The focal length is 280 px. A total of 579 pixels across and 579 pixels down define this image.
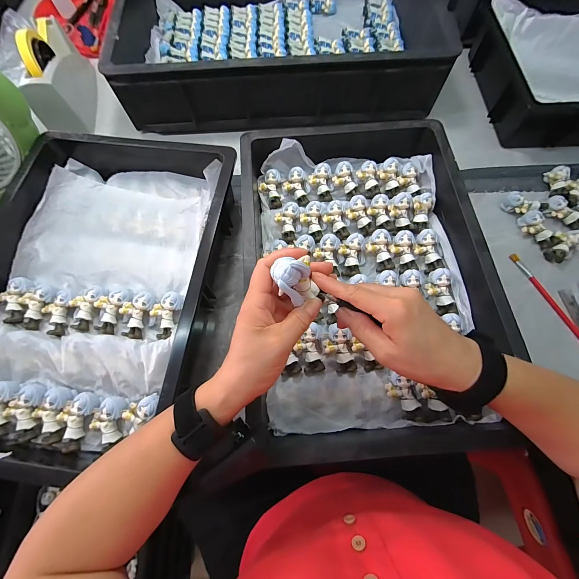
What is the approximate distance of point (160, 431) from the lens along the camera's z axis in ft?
0.752

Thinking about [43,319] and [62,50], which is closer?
[43,319]

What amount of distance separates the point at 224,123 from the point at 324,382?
0.502 meters

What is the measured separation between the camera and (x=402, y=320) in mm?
221

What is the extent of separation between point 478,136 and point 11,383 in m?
0.853

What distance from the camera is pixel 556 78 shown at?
57.1 cm

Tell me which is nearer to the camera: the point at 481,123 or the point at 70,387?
the point at 70,387

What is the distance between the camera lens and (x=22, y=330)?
1.221 feet

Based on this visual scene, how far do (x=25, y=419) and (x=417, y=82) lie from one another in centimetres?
77.6

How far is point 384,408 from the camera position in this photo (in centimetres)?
34.7

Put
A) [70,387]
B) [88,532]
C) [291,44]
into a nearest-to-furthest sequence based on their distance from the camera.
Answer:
[88,532], [70,387], [291,44]

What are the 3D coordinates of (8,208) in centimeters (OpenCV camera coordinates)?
(-39.9, -11.6, 39.8)

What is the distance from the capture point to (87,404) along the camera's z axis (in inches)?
13.21

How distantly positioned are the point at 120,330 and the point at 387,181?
465mm

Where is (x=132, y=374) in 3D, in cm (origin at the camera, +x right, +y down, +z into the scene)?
(-19.5, 10.6, 34.8)

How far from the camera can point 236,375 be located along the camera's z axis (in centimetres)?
22.4

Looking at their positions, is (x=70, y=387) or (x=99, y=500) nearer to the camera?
(x=99, y=500)

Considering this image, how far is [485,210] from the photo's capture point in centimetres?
49.0

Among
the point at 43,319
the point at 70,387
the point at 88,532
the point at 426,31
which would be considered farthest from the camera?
the point at 426,31

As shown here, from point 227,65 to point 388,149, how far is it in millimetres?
295

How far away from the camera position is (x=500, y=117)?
0.521 meters

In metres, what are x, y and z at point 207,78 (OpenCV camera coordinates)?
(-0.136, -0.347, 0.460)

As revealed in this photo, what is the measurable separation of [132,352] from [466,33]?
0.890 m
